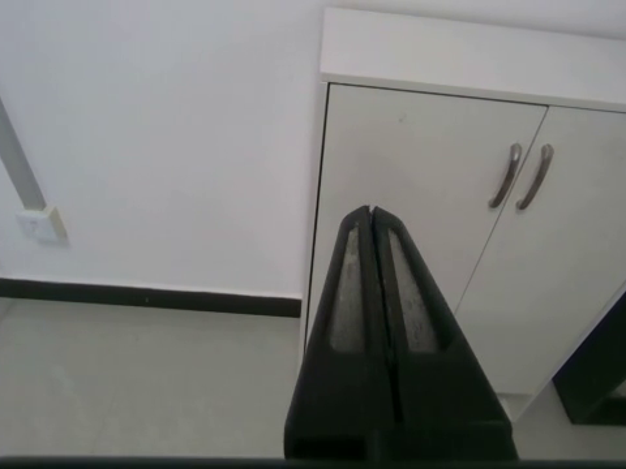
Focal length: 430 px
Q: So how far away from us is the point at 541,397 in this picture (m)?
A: 0.960
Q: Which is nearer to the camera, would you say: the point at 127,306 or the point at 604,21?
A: point at 604,21
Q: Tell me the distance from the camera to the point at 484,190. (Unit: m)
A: 0.508
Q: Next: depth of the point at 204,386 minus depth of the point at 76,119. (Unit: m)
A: 0.173
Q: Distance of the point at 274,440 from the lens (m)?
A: 0.860
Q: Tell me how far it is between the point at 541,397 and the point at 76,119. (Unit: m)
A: 1.132
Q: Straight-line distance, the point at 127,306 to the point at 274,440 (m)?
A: 0.495
